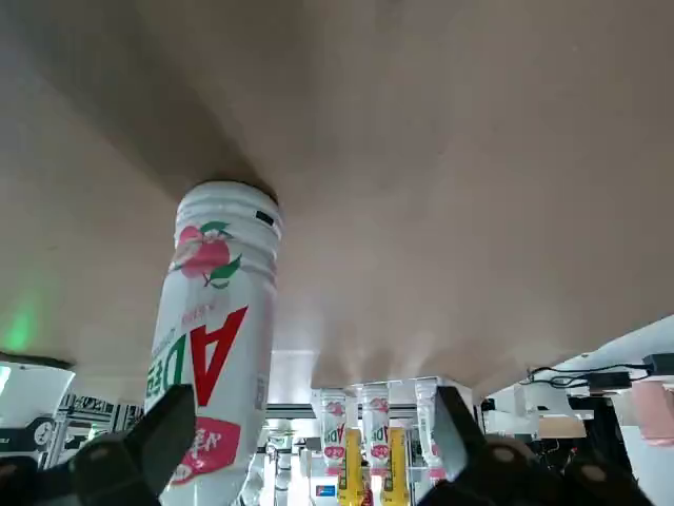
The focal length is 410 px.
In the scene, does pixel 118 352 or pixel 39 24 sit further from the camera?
pixel 118 352

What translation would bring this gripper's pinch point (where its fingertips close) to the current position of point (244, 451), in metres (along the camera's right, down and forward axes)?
(-0.038, 0.043, 0.042)

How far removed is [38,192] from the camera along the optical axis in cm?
25.6

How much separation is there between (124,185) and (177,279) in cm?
7.9

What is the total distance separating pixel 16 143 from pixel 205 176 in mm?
98

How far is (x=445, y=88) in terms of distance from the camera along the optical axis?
7.33 inches

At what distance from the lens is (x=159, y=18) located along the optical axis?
0.155 m

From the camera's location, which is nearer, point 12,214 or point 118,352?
point 12,214

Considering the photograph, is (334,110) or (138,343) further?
(138,343)

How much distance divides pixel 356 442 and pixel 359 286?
0.742m

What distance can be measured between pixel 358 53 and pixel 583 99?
11.1 centimetres

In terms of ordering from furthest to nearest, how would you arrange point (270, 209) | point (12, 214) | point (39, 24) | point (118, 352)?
point (118, 352)
point (12, 214)
point (270, 209)
point (39, 24)

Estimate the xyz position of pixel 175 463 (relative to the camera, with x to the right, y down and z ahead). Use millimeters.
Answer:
(-50, 63, 125)

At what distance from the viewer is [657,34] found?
0.537 ft

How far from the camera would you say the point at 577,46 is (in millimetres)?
168

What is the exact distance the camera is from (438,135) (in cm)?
21.4

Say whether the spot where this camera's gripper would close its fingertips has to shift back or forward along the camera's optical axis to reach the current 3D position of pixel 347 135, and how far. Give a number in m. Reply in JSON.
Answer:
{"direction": "forward", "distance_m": 0.057}

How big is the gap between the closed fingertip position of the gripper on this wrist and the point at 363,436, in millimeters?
876

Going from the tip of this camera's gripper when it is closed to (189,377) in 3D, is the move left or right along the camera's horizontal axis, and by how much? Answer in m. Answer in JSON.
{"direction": "left", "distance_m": 0.064}

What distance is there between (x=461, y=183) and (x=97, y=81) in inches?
7.87

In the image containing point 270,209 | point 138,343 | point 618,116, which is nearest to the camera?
point 618,116

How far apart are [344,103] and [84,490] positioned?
0.570 feet

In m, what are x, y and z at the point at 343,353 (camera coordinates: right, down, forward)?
(0.008, 0.155, 0.670)

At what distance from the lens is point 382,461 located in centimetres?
91.5

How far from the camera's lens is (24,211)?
0.276 metres

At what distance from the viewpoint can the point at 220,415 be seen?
0.193 meters

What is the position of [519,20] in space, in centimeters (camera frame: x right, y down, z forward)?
(7.0, -9.2, 15.7)
